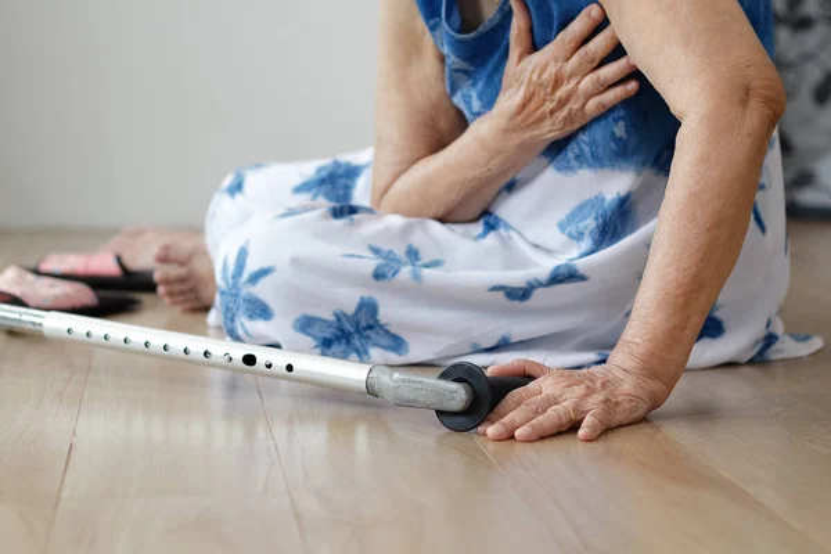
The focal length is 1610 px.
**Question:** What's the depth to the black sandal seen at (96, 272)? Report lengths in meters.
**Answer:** 2.72

